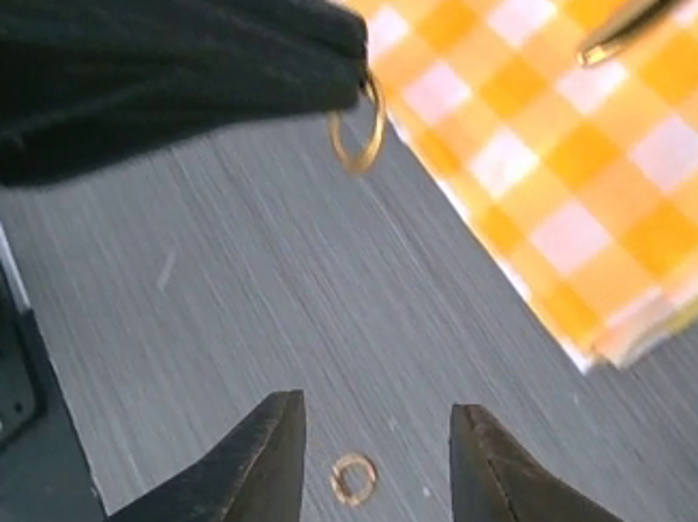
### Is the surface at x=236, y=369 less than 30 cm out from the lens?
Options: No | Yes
No

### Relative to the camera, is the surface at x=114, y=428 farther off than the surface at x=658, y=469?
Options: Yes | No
Yes

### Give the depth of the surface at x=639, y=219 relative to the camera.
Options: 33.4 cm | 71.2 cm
33.4 cm

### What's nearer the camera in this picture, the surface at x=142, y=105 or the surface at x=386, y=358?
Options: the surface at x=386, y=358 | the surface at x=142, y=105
the surface at x=142, y=105

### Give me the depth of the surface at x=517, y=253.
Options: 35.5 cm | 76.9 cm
35.5 cm

